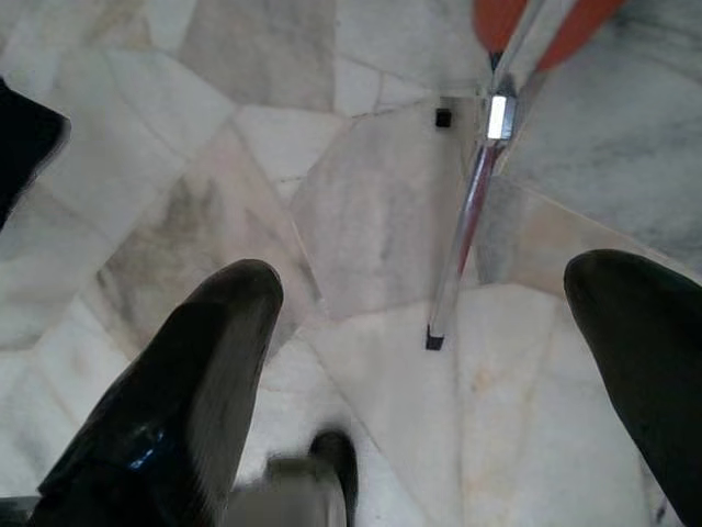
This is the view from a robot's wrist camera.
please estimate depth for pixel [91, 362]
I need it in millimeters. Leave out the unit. 680
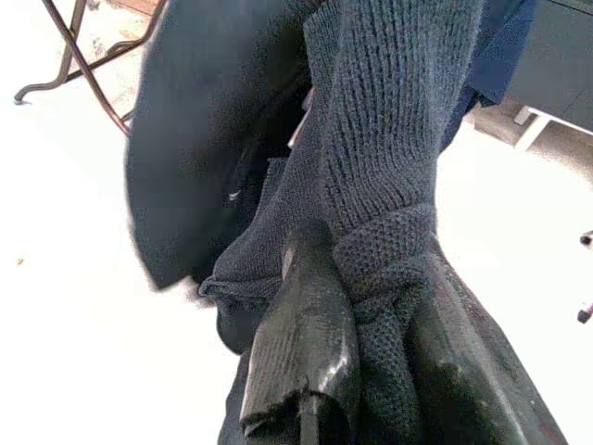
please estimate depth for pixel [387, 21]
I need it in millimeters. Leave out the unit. 66
